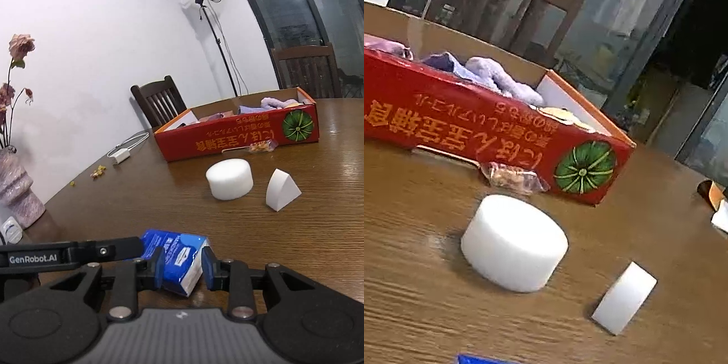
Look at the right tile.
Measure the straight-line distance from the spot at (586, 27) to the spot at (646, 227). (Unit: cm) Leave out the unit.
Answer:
191.5
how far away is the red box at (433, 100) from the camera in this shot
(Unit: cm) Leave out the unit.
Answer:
35.8
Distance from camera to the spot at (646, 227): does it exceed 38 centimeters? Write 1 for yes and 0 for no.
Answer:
1
